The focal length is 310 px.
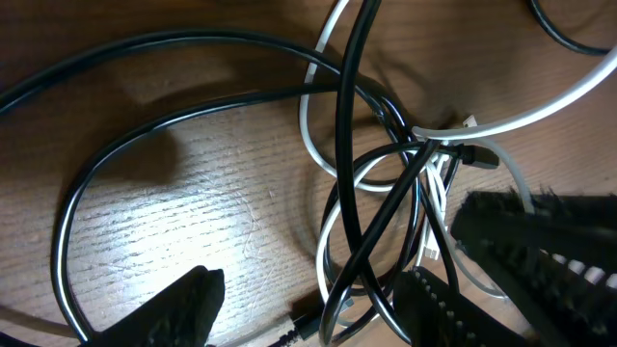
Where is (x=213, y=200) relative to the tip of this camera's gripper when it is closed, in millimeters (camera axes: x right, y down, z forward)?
(-37, -23, 28)

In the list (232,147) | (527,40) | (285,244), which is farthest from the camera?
(527,40)

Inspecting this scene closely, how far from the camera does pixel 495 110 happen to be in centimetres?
18.5

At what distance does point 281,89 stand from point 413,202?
0.096 metres

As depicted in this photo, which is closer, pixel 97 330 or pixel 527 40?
pixel 97 330

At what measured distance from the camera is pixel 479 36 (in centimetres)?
15.7

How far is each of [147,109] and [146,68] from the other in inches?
0.50

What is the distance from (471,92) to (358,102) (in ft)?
0.248

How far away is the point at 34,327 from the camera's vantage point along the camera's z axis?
109mm

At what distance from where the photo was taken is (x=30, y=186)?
3.70 inches

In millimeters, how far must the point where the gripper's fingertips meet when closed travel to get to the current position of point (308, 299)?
82

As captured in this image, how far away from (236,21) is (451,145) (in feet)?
0.405

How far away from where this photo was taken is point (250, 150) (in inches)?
4.84

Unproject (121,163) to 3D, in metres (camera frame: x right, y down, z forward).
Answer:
(-0.063, -0.003, 0.103)

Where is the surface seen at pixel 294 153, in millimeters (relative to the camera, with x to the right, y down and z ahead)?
(-7, -8, 133)

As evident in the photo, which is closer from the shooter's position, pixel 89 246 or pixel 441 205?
pixel 89 246

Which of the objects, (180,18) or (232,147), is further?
(232,147)

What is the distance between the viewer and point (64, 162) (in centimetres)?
9.6

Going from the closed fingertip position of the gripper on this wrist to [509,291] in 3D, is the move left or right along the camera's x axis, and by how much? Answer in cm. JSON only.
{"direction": "right", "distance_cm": 7.7}

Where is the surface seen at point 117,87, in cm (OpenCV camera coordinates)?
(-5.9, -2.6, 9.5)

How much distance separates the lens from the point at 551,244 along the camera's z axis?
10.3cm

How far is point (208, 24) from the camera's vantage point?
0.100 m

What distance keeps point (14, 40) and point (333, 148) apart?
0.355ft

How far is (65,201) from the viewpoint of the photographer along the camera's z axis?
99 mm

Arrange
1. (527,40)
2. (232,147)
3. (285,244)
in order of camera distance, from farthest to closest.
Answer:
(527,40) > (285,244) > (232,147)

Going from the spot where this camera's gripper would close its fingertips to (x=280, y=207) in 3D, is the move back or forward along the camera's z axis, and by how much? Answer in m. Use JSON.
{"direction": "forward", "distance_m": 0.044}

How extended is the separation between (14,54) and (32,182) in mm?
37
